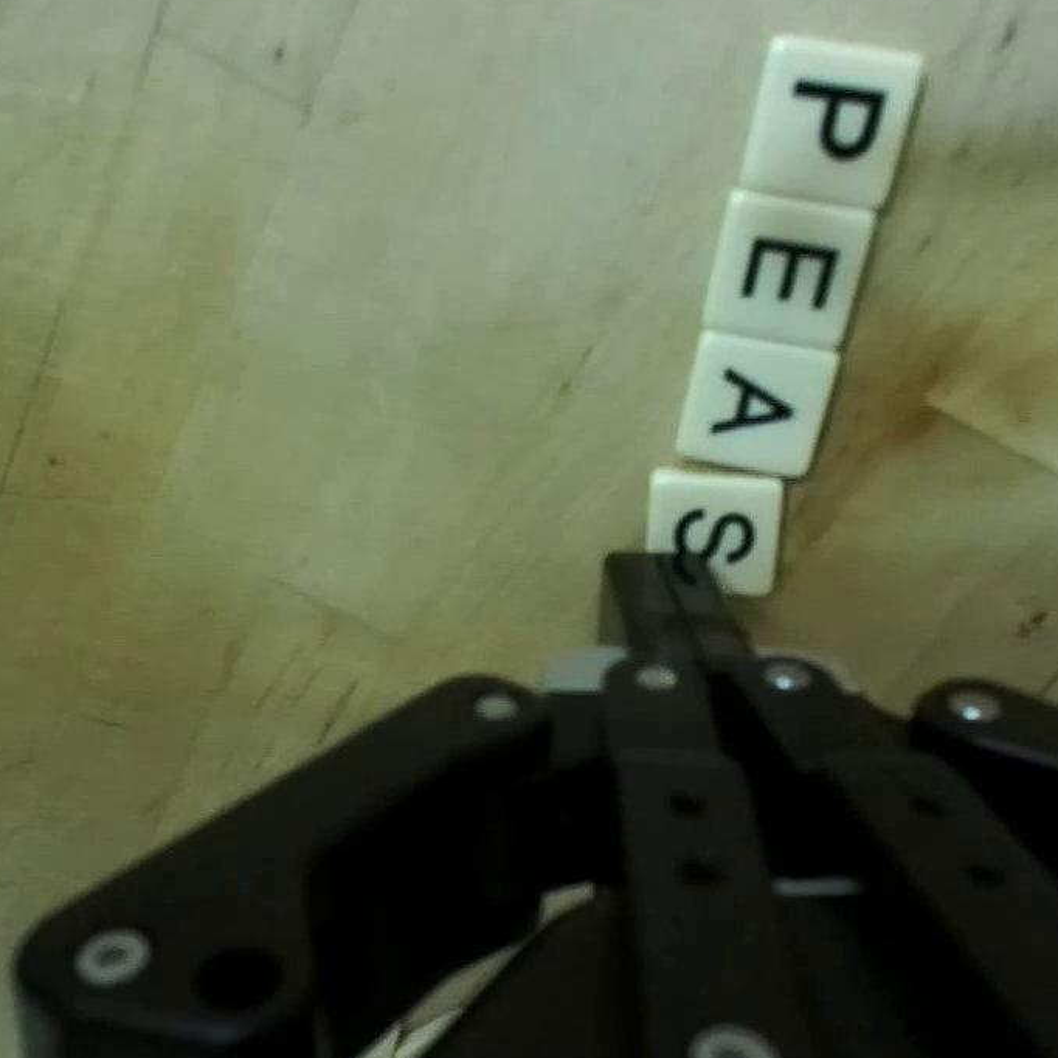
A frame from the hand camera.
Prompt: gripper aperture needed for the tile located at (840, 89)? Tell me briefly.
Response: 0.8 in wide.

Prompt: Compute the depth of the tile located at (840, 89) in camera coordinates. Answer in a sentence.
Response: It's about 5.6 in away.

